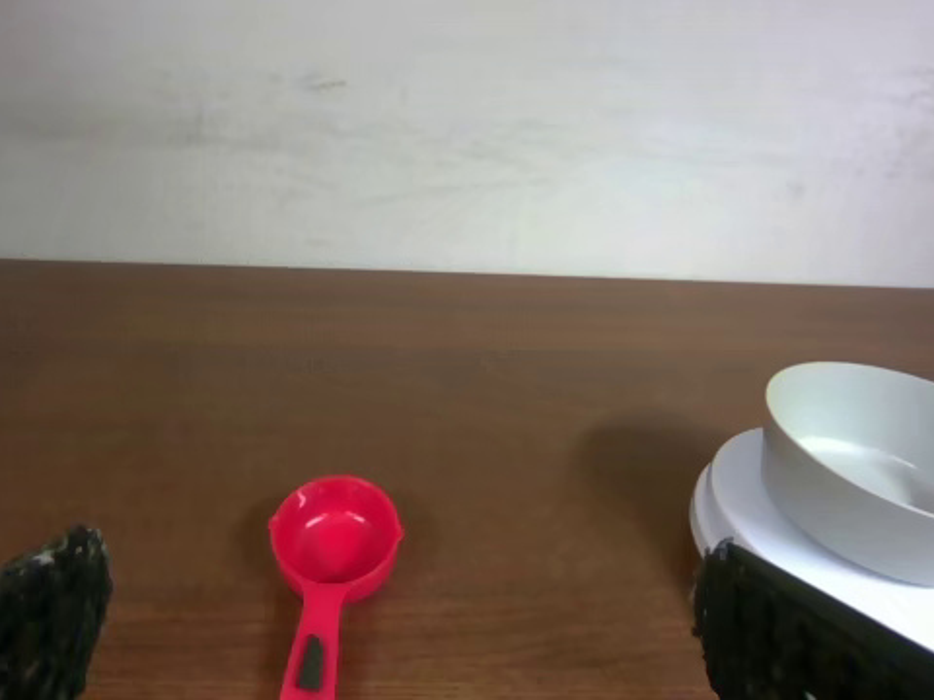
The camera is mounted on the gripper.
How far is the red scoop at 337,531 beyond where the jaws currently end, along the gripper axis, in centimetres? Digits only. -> 16
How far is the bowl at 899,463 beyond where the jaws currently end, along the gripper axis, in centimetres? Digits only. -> 20
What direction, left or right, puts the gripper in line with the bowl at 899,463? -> right
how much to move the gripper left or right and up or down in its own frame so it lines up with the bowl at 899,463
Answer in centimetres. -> 25 to the right and 12 down
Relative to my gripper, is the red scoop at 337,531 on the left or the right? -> left
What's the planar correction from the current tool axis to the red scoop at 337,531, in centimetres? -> 4 to the left and 14 down
